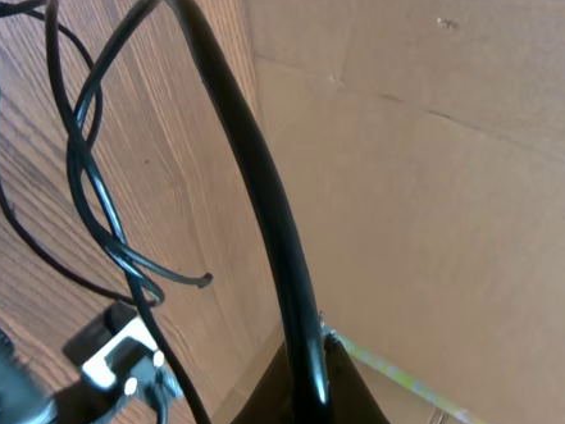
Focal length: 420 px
Q: Could you tell me how far apart point column 455, row 333 and point column 89, row 136 really are?
A: The distance separating point column 455, row 333 and point column 89, row 136 is roughly 0.630 m.
Q: Estimate how far from the lens point column 495, row 345 is.
A: The distance between the lens and point column 495, row 345 is 0.647 m.
Q: Check whether the distance from the camera to point column 68, row 238 is below 0.2 m. Answer yes or no.
A: no
